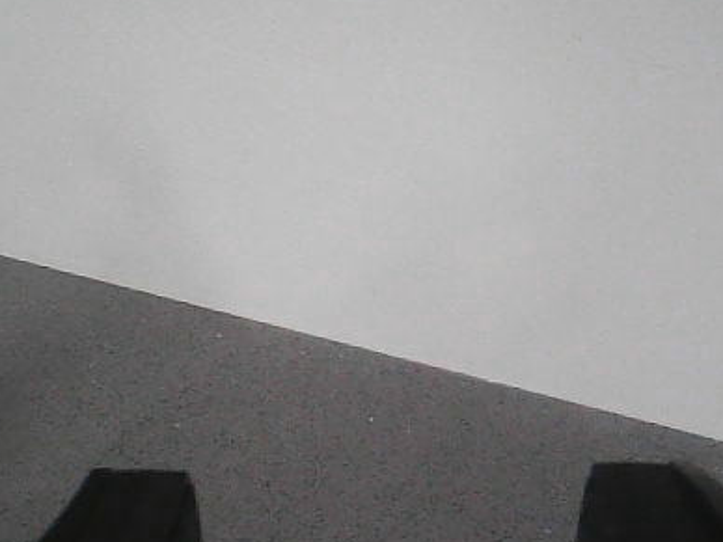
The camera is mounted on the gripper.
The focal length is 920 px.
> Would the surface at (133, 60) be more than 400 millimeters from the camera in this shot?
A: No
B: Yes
B
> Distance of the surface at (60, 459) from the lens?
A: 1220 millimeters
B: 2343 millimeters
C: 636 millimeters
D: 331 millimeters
C
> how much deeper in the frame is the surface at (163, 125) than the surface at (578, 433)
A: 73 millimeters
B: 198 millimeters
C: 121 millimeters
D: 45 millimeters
C
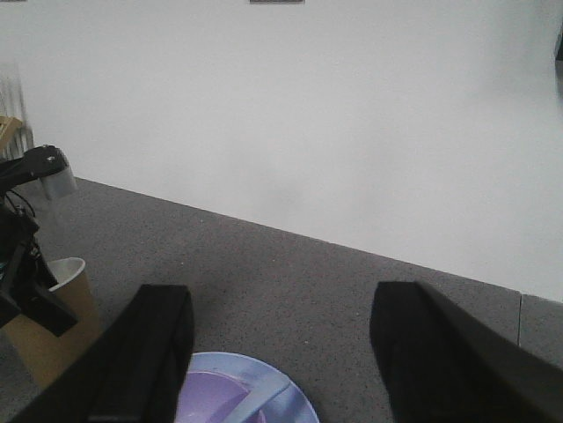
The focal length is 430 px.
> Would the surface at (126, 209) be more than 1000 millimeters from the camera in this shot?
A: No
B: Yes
A
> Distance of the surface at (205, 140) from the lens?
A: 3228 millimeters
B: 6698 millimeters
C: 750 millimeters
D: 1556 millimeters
C
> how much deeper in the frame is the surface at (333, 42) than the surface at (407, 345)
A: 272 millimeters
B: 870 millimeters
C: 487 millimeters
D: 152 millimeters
C
